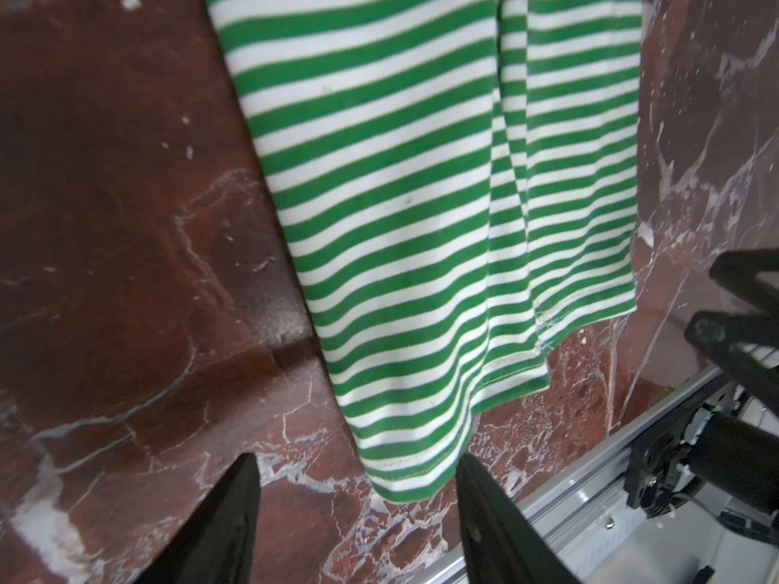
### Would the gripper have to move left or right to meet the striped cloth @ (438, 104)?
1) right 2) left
1

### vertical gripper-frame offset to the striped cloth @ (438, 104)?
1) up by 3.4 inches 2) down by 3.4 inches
1

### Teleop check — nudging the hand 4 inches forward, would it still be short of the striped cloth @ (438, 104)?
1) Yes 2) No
2

